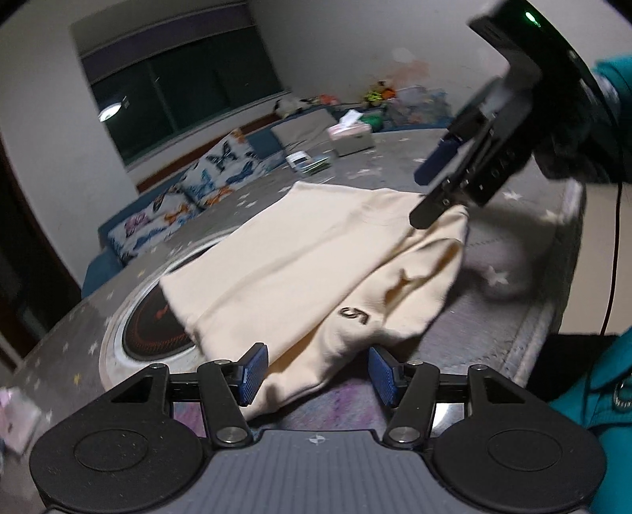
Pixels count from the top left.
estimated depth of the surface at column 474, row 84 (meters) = 1.68
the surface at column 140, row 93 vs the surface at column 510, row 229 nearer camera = surface at column 510, row 229
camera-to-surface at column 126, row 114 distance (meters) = 2.19
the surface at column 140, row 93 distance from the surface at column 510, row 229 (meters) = 3.20
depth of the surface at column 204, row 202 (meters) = 1.94
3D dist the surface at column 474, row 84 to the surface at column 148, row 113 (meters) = 2.88
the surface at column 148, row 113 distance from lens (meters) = 2.34
